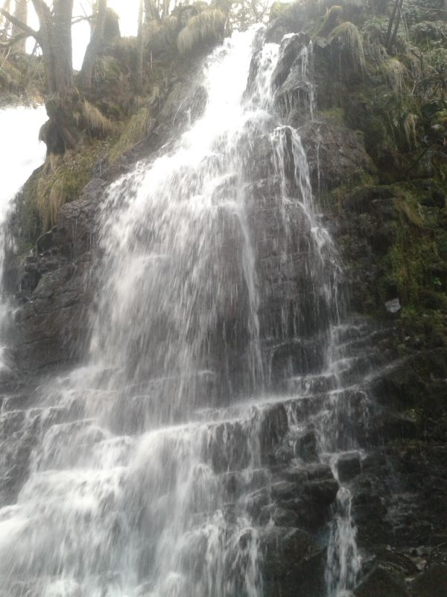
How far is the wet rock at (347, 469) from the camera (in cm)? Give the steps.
Endpoints: (348, 453), (348, 482)
Physical size ~ 32.3 cm
Size in pixels = 482 - 453 = 29 px
Focal length ~ 510 px
Depth = focal length * physical size / size in pixels = 510 * 32.3 / 29 = 568.0 cm
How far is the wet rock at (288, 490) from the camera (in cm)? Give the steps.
Endpoints: (271, 489), (301, 489)
Physical size ~ 33.2 cm
Size in pixels = 301 - 271 = 30 px
Depth = focal length * physical size / size in pixels = 510 * 33.2 / 30 = 564.4 cm
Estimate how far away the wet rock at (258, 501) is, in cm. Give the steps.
Endpoints: (262, 486), (262, 518)
Physical size ~ 34.8 cm
Size in pixels = 518 - 486 = 32 px
Depth = focal length * physical size / size in pixels = 510 * 34.8 / 32 = 554.6 cm
